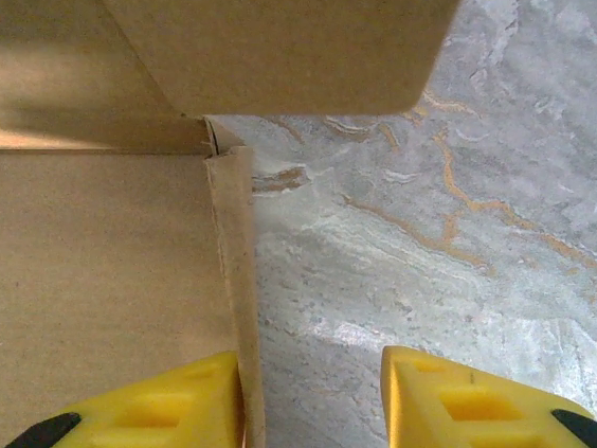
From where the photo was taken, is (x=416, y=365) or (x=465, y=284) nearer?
(x=416, y=365)

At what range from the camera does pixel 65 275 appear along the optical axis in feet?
0.402

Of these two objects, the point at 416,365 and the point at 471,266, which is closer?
the point at 416,365

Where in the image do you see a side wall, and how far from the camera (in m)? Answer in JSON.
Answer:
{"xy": [230, 266], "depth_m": 0.115}

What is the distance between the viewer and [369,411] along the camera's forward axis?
13.0cm

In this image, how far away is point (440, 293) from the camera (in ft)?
0.389

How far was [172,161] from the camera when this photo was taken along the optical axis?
0.112 meters

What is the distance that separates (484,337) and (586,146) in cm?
6.0

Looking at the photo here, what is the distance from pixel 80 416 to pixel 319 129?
8.2 centimetres

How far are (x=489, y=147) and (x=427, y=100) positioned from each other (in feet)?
0.069

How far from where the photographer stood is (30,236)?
4.74 inches

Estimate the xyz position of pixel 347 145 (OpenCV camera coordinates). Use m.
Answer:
(0.013, -0.021, 0.111)

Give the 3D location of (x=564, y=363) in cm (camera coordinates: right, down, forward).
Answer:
(7.9, 4.1, 12.0)

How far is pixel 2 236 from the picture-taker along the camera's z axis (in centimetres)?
12.1

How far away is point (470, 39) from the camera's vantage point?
0.102 meters

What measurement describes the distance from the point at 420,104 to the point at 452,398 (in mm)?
72

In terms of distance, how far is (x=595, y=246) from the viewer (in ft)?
0.365
